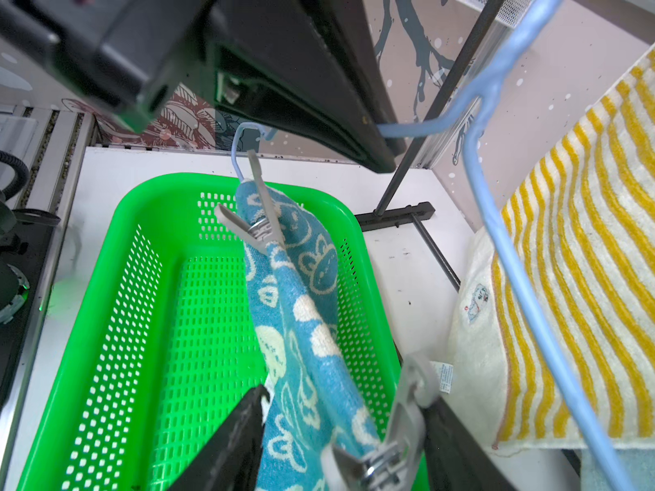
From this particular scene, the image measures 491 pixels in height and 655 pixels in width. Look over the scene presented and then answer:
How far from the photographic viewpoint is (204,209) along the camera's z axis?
0.354m

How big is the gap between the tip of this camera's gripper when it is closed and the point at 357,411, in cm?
1.3

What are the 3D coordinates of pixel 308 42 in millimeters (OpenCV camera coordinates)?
(-5, -52, 76)

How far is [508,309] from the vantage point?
0.950 feet

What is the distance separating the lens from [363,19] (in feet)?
0.277

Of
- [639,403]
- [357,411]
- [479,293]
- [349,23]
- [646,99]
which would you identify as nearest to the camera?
[349,23]

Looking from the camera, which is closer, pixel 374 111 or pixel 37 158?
pixel 374 111

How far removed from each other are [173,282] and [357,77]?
0.341 meters

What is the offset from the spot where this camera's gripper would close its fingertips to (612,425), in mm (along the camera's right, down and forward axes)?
(171, 55, 67)

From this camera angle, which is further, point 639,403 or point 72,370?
point 72,370

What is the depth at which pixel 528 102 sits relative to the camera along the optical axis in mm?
536

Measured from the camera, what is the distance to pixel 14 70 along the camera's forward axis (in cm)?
40.8

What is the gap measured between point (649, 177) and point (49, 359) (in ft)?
1.740

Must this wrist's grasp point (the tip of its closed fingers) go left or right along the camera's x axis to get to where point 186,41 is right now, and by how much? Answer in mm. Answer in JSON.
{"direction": "left", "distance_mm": 37}

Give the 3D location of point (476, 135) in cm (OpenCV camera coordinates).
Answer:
(4.4, -3.0, 7.8)

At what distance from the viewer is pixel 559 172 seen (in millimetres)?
317

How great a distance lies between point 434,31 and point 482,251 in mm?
421

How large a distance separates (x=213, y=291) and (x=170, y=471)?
6.62 inches

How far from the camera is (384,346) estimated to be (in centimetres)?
28.0

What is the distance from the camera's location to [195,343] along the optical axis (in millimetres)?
319

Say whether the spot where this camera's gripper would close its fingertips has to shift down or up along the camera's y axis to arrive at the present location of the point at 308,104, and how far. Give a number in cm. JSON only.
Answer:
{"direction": "up", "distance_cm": 9.0}

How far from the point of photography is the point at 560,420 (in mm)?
189

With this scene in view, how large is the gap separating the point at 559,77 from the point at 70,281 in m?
0.807

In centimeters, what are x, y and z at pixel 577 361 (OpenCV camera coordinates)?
(19.7, 8.5, 20.7)

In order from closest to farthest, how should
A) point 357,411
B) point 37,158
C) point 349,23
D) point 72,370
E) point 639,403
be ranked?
1. point 349,23
2. point 357,411
3. point 639,403
4. point 72,370
5. point 37,158

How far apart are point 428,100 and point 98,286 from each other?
2.256ft

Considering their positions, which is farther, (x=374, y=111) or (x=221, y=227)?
(x=221, y=227)
